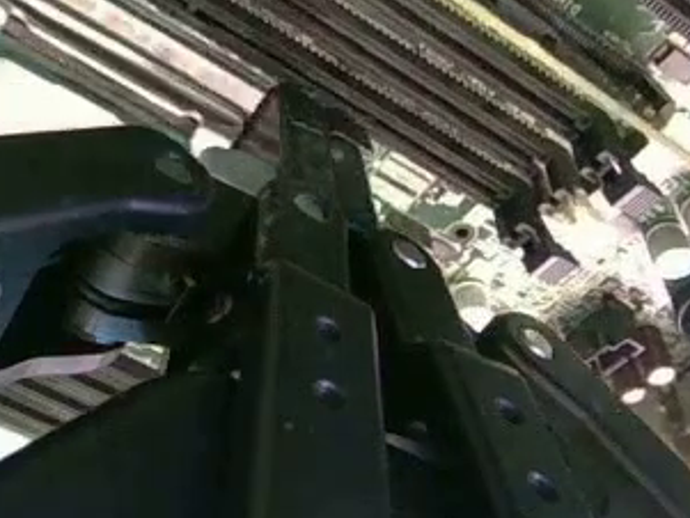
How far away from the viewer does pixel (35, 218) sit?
It's about 8.8cm away.

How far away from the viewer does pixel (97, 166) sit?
It's about 9.9cm away.

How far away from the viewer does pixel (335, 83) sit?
It's about 16.2cm away.

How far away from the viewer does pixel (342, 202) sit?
It's about 12.9cm away.

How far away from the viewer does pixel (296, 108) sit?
It's about 14.7cm away.

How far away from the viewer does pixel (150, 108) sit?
It's about 16.4cm away.

